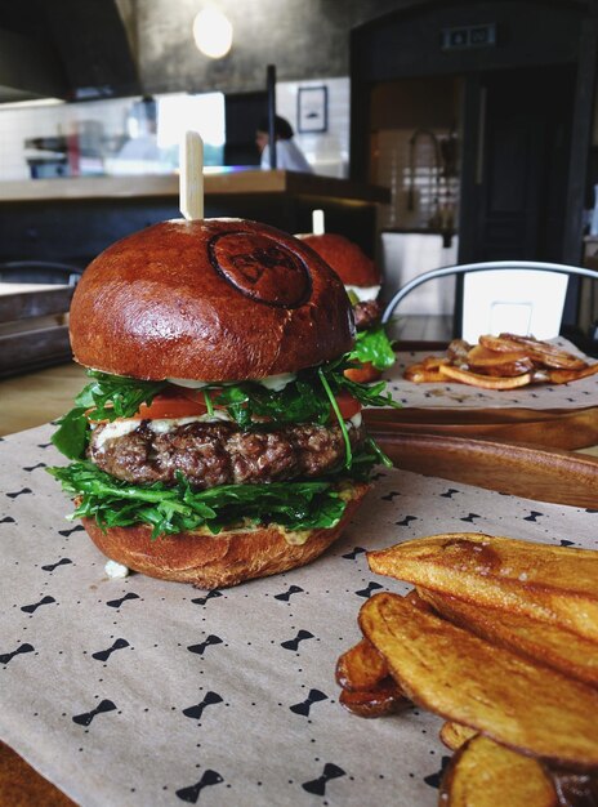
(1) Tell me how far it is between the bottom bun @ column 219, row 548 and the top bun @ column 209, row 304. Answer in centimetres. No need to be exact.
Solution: 9 cm.
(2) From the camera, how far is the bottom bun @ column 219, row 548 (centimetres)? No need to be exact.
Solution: 40 cm.
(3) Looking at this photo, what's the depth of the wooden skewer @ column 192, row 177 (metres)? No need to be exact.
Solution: 0.42 m.
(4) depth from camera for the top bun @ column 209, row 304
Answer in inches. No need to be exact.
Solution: 15 in.
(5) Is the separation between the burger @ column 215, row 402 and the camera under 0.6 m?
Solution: Yes.
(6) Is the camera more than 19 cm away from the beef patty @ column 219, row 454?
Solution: Yes.
